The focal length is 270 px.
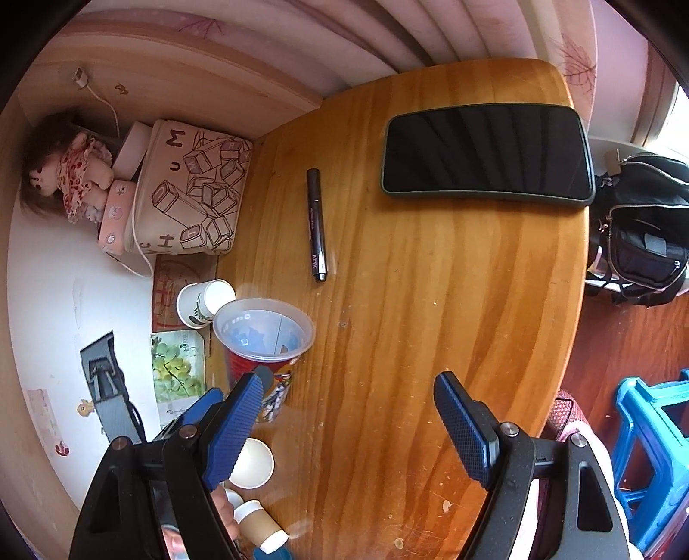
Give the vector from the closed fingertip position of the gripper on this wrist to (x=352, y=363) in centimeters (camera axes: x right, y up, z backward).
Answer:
(0.2, -1.3, -8.5)

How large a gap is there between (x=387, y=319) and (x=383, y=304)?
0.011 metres

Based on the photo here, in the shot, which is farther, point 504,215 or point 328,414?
point 328,414

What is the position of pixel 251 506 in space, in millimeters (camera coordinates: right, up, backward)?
(-154, -323, -311)

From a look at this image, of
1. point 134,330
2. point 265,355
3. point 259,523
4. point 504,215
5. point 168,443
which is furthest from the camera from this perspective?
point 134,330

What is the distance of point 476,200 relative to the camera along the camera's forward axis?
0.148m

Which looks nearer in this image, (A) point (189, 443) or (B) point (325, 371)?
(A) point (189, 443)

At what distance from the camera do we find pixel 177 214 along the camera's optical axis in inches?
11.23

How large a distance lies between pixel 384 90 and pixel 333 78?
65 millimetres

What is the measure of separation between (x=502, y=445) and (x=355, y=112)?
281 millimetres

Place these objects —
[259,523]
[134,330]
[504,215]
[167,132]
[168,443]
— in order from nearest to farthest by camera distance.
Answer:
[168,443] → [504,215] → [167,132] → [259,523] → [134,330]

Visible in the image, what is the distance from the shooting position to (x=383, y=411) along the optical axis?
0.636 feet

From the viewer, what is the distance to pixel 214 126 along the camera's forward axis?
280mm

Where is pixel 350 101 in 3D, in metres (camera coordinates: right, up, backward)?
(0.002, 0.211, -0.218)

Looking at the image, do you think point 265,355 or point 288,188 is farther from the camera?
point 288,188

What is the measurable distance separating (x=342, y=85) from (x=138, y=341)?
519mm

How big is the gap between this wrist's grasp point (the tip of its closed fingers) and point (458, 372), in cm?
7.5

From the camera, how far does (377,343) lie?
7.83 inches

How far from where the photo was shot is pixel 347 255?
218 millimetres

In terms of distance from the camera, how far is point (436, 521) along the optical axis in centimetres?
15.4

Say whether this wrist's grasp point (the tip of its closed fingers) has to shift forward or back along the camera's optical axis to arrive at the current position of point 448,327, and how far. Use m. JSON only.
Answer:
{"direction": "forward", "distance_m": 0.034}

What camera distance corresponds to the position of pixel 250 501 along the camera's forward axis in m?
0.319

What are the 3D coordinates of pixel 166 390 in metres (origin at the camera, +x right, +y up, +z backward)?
(-0.374, -0.179, -0.430)

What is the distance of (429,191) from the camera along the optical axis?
0.512ft

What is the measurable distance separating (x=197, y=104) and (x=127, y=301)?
347 mm

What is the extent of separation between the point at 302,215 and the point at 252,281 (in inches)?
4.48

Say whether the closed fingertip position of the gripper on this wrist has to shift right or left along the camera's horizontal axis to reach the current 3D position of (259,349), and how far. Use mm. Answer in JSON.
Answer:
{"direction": "left", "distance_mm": 73}
